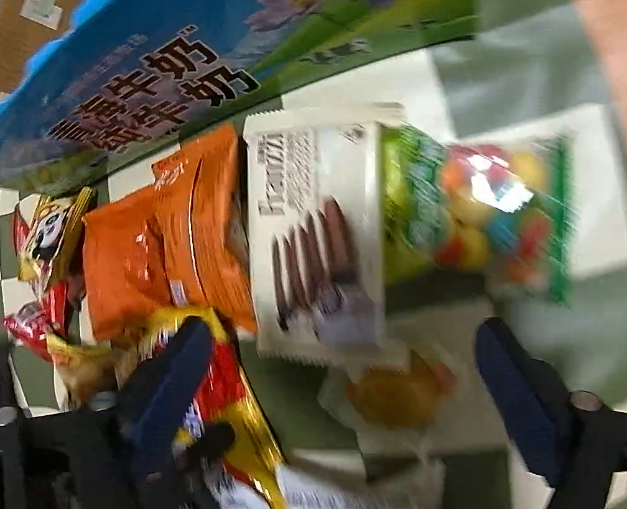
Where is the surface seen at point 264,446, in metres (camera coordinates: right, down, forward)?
(-0.028, 0.104, 0.189)

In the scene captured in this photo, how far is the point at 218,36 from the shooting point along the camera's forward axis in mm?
122

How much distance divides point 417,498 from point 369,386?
64 mm

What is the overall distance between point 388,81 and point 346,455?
0.595 ft

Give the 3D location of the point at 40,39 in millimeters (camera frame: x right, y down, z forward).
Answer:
(-258, -186, 244)

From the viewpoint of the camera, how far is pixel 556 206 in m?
0.127

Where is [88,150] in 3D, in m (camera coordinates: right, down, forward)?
(-0.131, -0.056, 0.188)

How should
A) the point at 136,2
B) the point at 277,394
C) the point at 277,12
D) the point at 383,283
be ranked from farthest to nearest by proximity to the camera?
1. the point at 277,394
2. the point at 383,283
3. the point at 277,12
4. the point at 136,2

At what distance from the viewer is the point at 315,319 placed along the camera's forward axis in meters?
0.167

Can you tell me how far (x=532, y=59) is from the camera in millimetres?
122

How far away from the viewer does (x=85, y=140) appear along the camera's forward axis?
17.5cm

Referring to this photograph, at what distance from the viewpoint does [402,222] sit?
15.0 cm

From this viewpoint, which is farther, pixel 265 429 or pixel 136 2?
pixel 265 429

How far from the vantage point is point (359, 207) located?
0.507ft

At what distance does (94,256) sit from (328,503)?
0.194 m

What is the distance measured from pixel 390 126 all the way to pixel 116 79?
0.383 feet

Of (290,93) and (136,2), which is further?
(290,93)

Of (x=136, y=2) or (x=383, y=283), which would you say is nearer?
(x=136, y=2)

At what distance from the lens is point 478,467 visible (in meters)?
0.152

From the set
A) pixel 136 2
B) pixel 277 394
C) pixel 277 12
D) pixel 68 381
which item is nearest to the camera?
pixel 136 2

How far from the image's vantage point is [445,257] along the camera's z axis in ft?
0.481

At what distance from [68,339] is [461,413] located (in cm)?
28.2

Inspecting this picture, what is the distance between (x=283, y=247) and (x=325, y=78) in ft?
0.271
